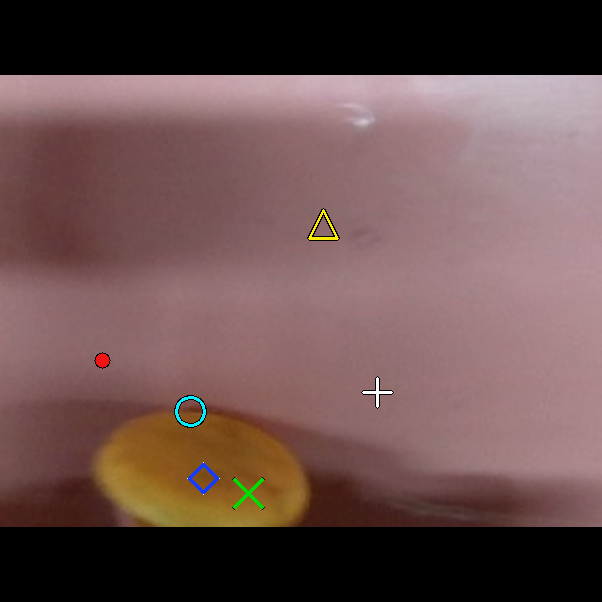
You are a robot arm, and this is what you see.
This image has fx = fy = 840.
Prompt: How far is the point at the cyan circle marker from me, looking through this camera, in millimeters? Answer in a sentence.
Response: The distance from the camera to the point at the cyan circle marker is 168 millimeters.

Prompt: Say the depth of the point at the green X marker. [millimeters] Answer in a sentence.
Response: The distance from the camera to the point at the green X marker is 148 millimeters.

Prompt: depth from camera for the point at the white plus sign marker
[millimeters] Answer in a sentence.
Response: The point at the white plus sign marker appears at a camera distance of 168 millimeters.

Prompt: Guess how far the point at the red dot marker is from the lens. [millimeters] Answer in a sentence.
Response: The distance from the camera to the point at the red dot marker comes out to 171 millimeters.

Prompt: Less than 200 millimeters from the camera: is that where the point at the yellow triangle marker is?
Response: yes

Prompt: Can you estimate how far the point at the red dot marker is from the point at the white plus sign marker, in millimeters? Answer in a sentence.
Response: The segment joining the point at the white plus sign marker and the point at the red dot marker has a length of 56 millimeters.

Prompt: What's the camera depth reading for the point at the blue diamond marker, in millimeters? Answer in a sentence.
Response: The distance from the camera to the point at the blue diamond marker is 149 millimeters.

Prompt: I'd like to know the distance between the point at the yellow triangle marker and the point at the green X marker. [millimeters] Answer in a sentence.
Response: The distance of the point at the yellow triangle marker from the point at the green X marker is about 52 millimeters.

